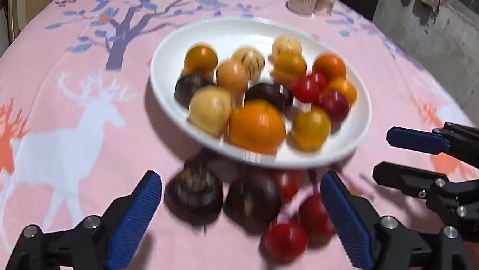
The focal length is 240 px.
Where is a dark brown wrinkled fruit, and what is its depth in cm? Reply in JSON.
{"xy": [193, 195], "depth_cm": 15.8}
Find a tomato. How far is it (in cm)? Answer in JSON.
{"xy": [285, 240], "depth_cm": 13.7}
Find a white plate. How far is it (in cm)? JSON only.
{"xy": [225, 34], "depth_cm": 33.1}
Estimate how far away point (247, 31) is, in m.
0.345
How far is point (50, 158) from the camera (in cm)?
16.0
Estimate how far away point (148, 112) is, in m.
0.229
